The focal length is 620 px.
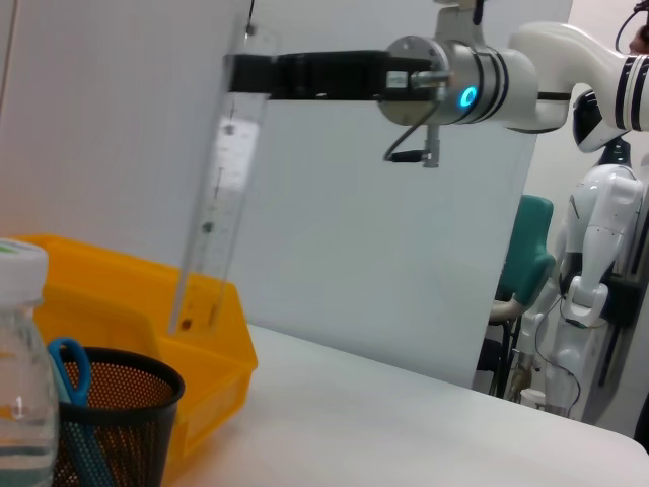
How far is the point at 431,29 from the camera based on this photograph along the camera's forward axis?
77.1cm

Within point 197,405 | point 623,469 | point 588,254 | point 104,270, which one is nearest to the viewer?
point 197,405

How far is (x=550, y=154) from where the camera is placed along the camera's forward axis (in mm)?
2323

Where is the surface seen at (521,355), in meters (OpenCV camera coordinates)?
(0.762, 0.410, 2.320)

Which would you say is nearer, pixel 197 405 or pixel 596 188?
pixel 197 405

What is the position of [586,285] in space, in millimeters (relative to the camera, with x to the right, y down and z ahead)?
(767, 113, 1775)

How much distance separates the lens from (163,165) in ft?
2.345

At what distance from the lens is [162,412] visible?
29.7 cm

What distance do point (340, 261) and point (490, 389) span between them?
5.577 ft

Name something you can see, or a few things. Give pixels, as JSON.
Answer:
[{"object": "clear ruler", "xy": [215, 199]}]

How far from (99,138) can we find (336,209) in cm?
33.2

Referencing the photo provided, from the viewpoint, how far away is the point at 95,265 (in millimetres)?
530

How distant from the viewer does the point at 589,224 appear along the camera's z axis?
6.094 ft

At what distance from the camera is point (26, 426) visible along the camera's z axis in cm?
21.9

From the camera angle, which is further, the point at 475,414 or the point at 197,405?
the point at 475,414

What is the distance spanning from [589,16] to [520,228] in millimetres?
813

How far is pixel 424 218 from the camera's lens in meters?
0.797

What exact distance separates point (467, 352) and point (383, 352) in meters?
0.109
